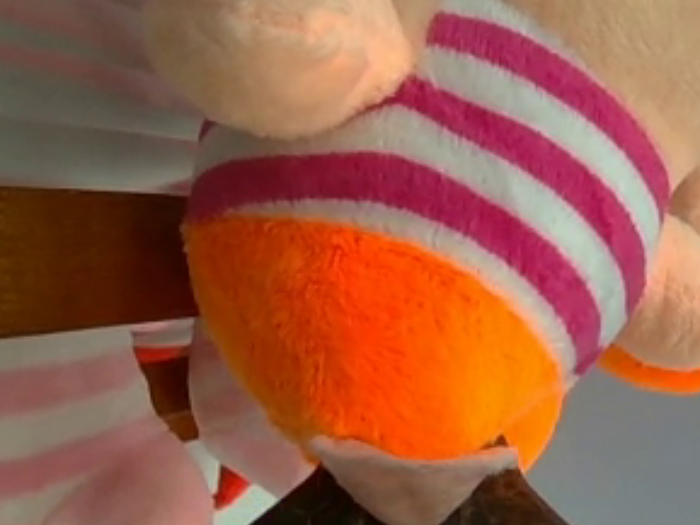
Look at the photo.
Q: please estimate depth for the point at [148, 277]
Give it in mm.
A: 147 mm.
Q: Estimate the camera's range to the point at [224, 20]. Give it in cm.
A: Looks like 10.3 cm.
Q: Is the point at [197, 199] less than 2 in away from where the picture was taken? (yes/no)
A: No.
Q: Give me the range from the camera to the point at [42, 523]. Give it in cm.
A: The depth is 22.1 cm.
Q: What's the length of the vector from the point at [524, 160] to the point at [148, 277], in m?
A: Looks like 0.063 m.
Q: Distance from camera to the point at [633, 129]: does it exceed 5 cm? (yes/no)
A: Yes.
